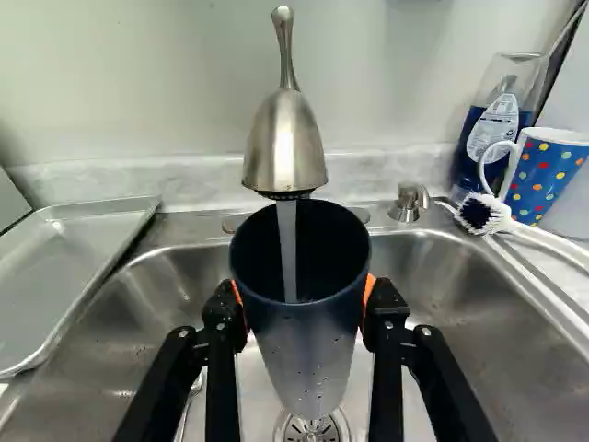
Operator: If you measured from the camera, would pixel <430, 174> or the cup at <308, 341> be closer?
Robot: the cup at <308, 341>
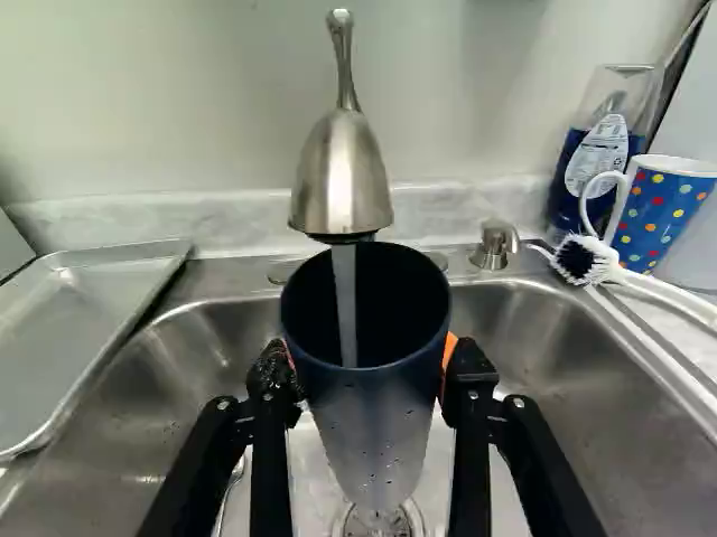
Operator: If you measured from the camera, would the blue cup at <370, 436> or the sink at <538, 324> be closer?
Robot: the blue cup
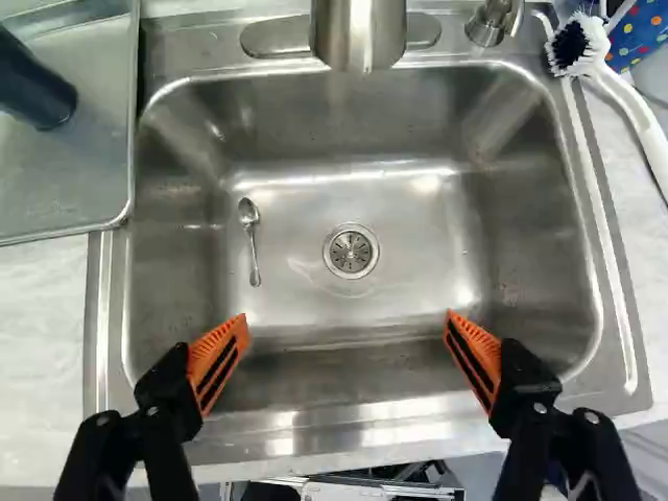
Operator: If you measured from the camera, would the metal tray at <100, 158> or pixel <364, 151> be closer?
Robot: the metal tray at <100, 158>
